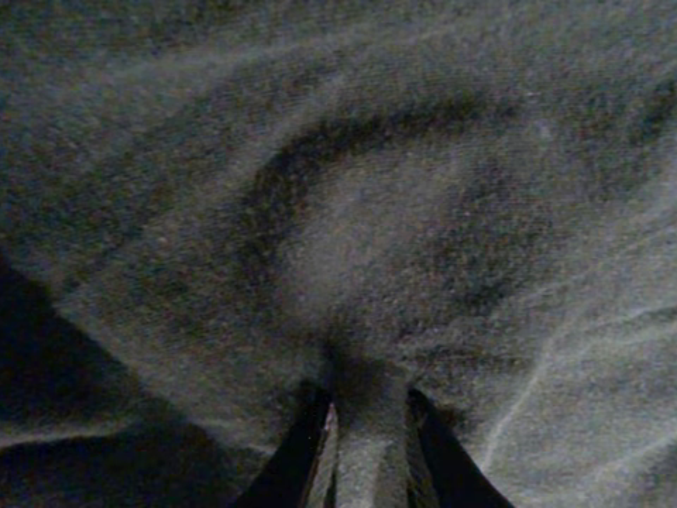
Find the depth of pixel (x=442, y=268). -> That's 0.090 m.
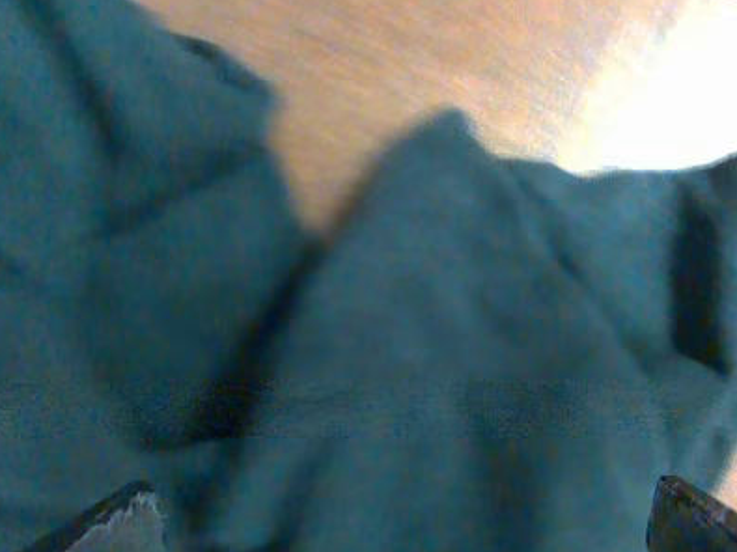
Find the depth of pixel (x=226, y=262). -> That's 0.197 m.
